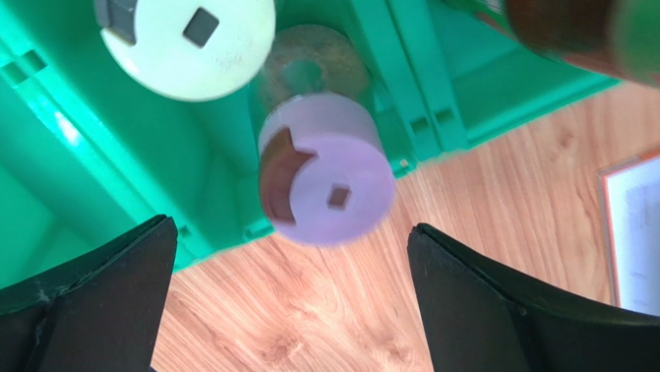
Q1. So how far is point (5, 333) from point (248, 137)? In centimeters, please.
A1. ~19.6 centimeters

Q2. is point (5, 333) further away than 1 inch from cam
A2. yes

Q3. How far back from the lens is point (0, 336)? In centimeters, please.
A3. 5.8 centimeters from the camera.

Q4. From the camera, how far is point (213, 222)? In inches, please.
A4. About 8.1 inches from the camera.

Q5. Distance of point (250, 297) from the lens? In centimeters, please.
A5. Looks like 33.1 centimeters.

